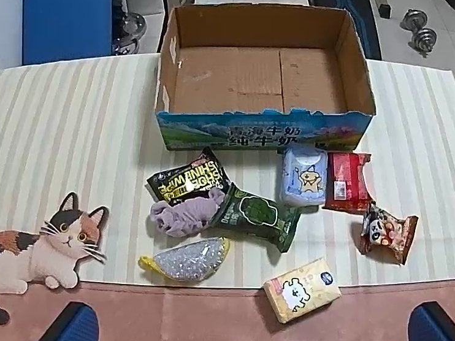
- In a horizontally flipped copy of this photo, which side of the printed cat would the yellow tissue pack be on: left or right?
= left
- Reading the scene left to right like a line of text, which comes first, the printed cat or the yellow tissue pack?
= the printed cat
